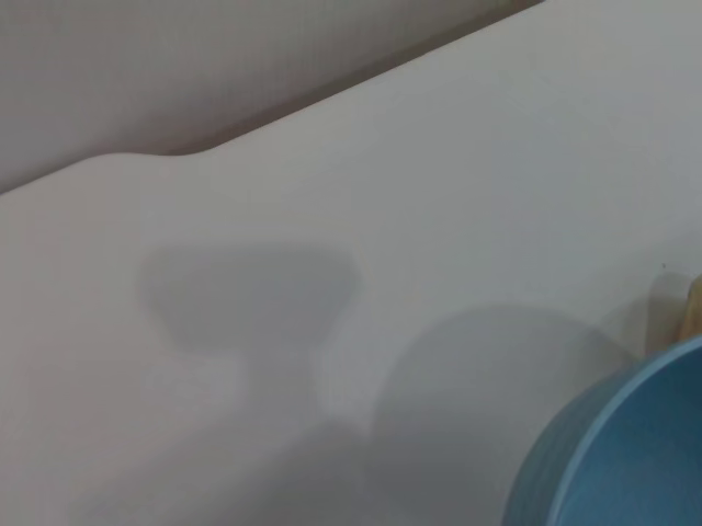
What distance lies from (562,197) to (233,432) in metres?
0.216

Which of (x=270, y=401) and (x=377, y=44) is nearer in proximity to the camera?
(x=270, y=401)

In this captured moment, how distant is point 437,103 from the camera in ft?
1.297

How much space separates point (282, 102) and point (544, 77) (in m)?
0.162

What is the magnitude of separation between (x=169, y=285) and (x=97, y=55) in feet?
0.376

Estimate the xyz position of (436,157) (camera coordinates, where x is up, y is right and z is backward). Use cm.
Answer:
(6.2, 5.2, -38.0)

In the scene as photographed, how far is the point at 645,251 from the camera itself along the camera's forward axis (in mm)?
361

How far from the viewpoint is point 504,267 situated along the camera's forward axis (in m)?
0.354

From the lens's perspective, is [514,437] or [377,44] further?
[377,44]

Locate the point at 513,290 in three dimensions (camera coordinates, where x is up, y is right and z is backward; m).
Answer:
(-0.013, 0.089, -0.348)

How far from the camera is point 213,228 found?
356mm

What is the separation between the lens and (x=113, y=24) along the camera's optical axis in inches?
11.96

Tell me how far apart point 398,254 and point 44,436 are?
19.2 centimetres

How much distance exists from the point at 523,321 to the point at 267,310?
13.1cm

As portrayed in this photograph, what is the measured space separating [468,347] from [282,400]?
0.096 metres

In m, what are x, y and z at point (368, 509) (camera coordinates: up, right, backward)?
(-0.110, 0.011, -0.302)

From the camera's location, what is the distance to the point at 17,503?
0.975 feet

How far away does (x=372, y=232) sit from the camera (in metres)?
0.359

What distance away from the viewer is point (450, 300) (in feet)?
1.130

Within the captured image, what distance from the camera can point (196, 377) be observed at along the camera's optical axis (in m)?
0.323
